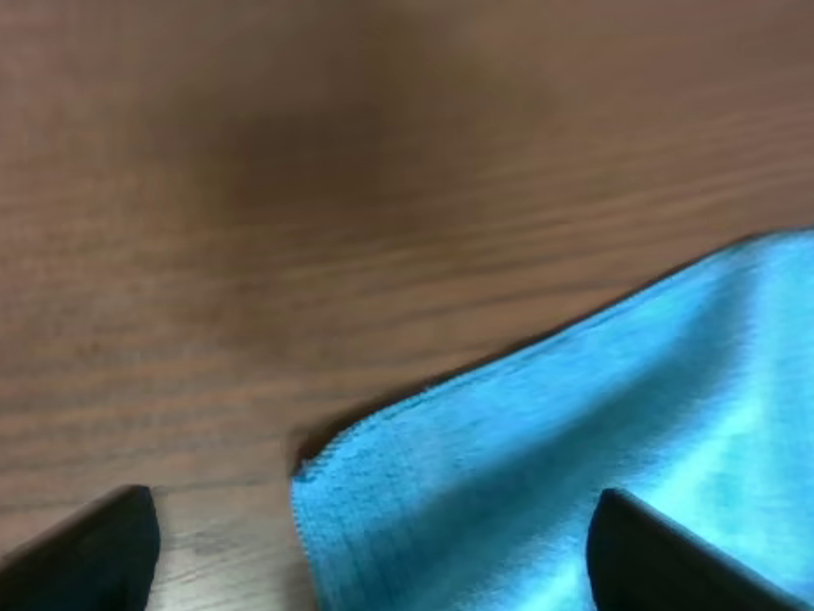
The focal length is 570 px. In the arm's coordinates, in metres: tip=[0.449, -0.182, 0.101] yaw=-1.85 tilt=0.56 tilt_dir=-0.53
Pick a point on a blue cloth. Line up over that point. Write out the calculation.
Blue cloth: pixel (723, 400)
Spot straight below the gripper: (317, 437)
Gap right in the image ≈ 0.159 m
Gap up in the image ≈ 0.013 m
Image right, in the arm's axes = (cos(yaw), sin(yaw)) = (cos(-1.85), sin(-1.85)) = (-0.276, -0.961)
Image up, in the arm's axes = (-sin(yaw), cos(yaw)) = (0.961, -0.276)
Move = gap right * image right + gap up * image up = 0.159 * (-0.276, -0.961) + 0.013 * (0.961, -0.276) = (-0.031, -0.156) m
Goal = tip + move = (0.449, -0.182) + (-0.031, -0.156) = (0.418, -0.338) m
Distance to move = sqrt((-0.031)^2 + (-0.156)^2) = 0.159 m
Already lined up (within 0.02 m)? 0.159 >= 0.02, so no
